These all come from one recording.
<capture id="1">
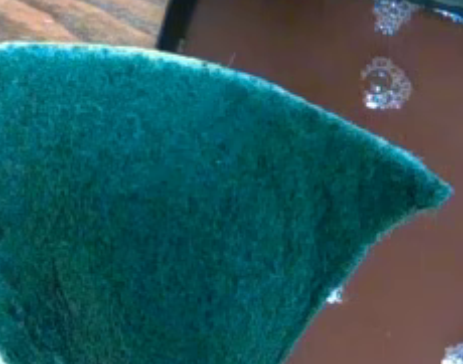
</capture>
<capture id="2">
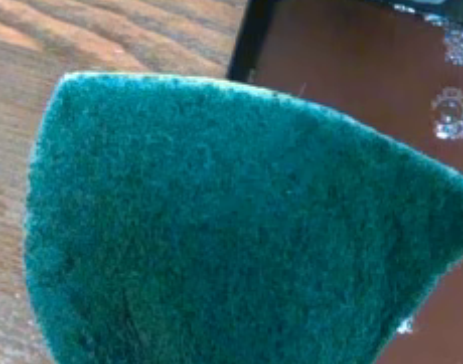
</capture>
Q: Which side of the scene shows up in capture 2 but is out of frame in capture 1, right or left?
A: left
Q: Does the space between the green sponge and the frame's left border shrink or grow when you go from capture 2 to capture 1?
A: shrink
